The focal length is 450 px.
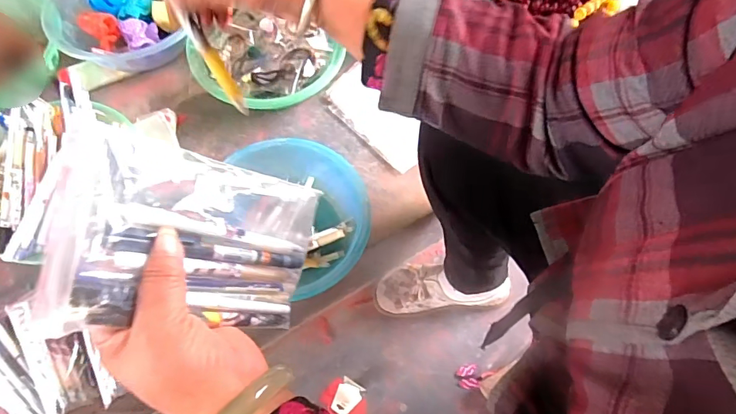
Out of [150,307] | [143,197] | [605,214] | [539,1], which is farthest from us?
[539,1]

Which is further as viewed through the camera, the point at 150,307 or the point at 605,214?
the point at 605,214

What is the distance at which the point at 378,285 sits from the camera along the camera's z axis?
0.790 m

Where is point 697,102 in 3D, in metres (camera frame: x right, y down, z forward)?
(0.165, -0.052, 0.231)

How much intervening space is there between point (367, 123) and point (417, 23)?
0.376 metres

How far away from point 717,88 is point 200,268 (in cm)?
29.5

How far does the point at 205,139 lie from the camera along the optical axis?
2.372ft

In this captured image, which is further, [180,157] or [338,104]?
[338,104]

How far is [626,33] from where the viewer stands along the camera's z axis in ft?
0.918

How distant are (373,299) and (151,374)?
59.6 centimetres

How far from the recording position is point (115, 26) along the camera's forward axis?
2.462 ft

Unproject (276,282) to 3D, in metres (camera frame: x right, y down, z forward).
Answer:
(-0.068, 0.056, 0.331)

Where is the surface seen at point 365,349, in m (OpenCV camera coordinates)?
(-0.004, 0.251, 0.778)

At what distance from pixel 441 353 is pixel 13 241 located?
641 millimetres

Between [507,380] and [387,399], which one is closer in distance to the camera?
[507,380]

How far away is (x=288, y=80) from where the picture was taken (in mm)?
693

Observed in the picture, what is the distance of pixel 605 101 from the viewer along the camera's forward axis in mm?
298

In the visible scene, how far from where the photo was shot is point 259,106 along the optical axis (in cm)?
67.7

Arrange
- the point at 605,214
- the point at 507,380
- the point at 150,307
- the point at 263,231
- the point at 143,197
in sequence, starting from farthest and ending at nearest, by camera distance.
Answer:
the point at 507,380
the point at 263,231
the point at 605,214
the point at 143,197
the point at 150,307

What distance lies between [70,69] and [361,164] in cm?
51.1

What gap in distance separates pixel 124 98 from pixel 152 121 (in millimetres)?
102

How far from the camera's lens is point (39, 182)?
0.566 meters

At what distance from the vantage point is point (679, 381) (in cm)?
20.4
